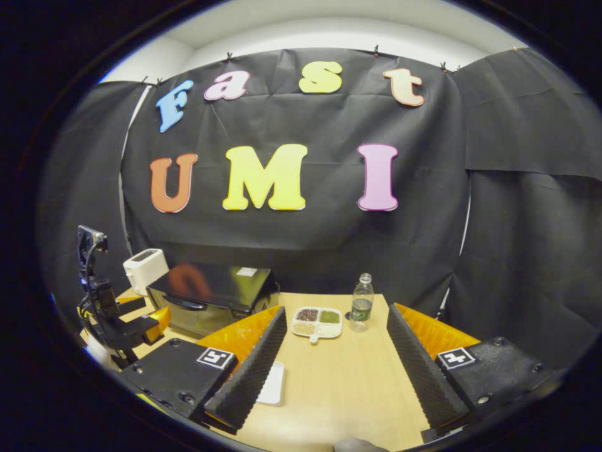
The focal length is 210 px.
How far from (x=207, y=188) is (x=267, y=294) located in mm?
562

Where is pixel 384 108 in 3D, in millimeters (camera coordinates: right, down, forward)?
(313, -544, 631)

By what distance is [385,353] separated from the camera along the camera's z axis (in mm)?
404

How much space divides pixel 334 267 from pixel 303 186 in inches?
15.33

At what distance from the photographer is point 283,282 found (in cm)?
84.3

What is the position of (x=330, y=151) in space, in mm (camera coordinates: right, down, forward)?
(103, -321, 716)

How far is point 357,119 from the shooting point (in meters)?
0.67

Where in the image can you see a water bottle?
(360, 303)

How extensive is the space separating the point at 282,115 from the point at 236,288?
72.9cm

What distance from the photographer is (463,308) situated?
0.60 meters

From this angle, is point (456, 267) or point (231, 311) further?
point (456, 267)

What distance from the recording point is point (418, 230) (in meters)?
0.71

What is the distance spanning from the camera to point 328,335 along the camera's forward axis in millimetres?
498

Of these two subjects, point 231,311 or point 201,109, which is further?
point 201,109

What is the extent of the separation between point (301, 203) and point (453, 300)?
0.86 m

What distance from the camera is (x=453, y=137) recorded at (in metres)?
0.59

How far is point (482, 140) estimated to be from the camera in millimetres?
469

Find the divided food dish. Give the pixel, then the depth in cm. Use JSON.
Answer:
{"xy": [317, 322], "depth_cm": 56.0}

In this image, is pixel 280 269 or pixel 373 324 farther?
pixel 280 269
